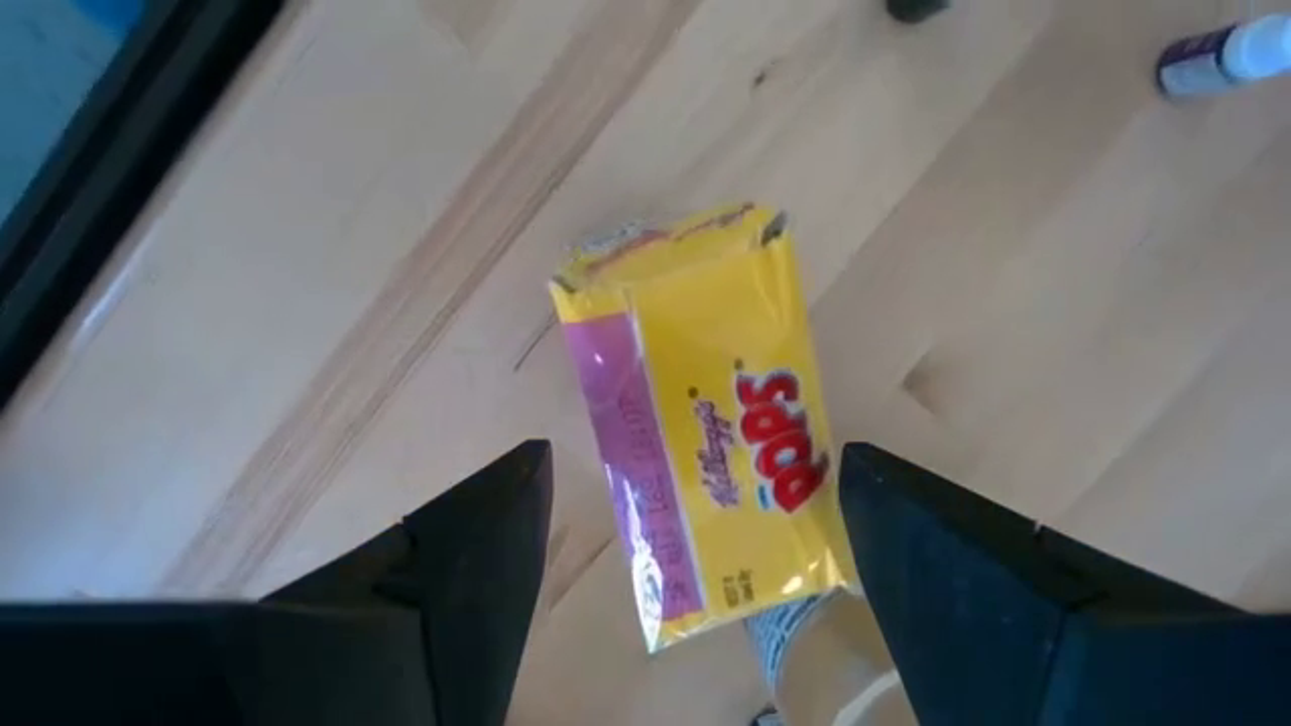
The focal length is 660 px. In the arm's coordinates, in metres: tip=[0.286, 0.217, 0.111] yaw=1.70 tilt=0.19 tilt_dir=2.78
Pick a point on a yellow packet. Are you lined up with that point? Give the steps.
Yellow packet: pixel (678, 295)
Where the gripper would land: (706, 471)
Gap right in the picture ≈ -0.005 m
Gap up in the picture ≈ 0.029 m
Picture right, in the arm's axes = (cos(yaw), sin(yaw)) = (cos(1.70), sin(1.70)) = (-0.129, 0.992)
Picture up, in the arm's axes = (-sin(yaw), cos(yaw)) = (-0.992, -0.129)
Move = gap right × picture right + gap up × picture up = -0.005 × (-0.129, 0.992) + 0.029 × (-0.992, -0.129) = (-0.028, -0.009) m
Target = tip + move = (0.286, 0.217) + (-0.028, -0.009) = (0.258, 0.208) m
Distance to move = √((-0.028)² + (-0.009)²) = 0.029 m
Lined up (within 0.02 m)? 0.029 ≥ 0.02, so no
